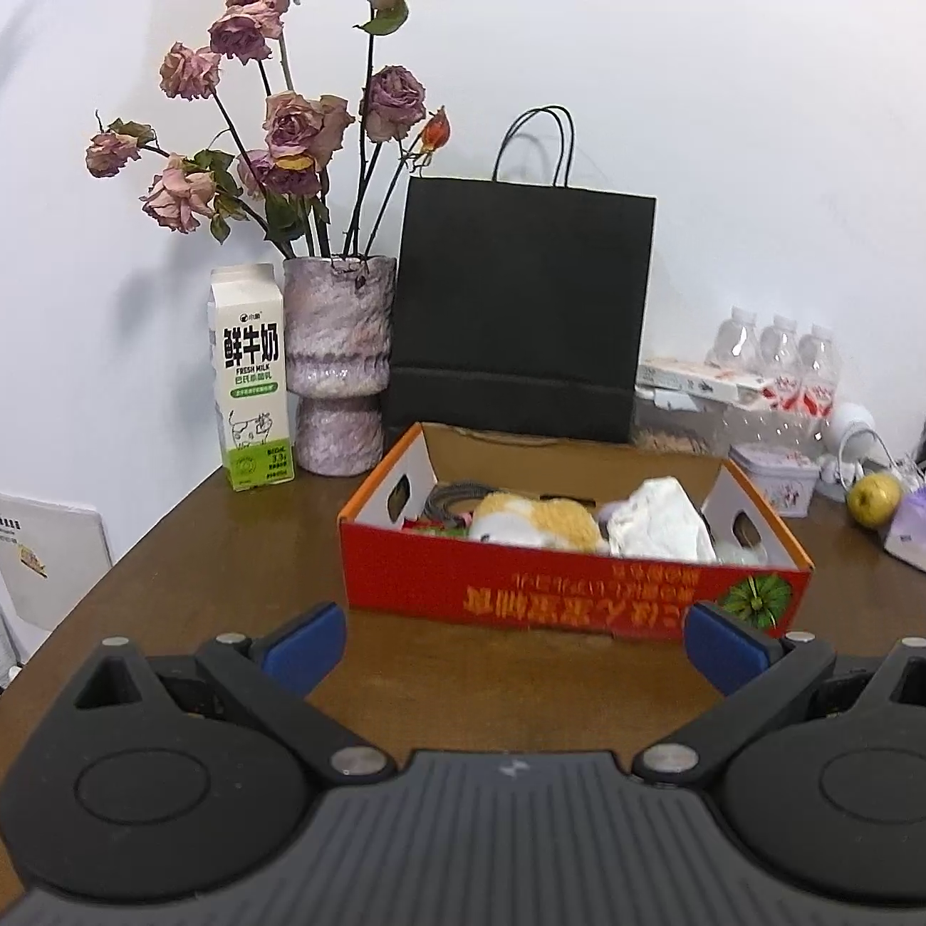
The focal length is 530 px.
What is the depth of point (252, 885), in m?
0.035
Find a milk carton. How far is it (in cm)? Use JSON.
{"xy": [252, 377], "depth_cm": 48.3}
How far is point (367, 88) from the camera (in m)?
0.352
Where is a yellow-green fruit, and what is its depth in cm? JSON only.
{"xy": [873, 498], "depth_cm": 52.5}
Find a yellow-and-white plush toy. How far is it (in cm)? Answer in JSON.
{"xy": [533, 519], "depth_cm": 39.3}
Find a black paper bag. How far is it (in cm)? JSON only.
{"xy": [518, 313], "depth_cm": 51.2}
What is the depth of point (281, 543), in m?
0.430
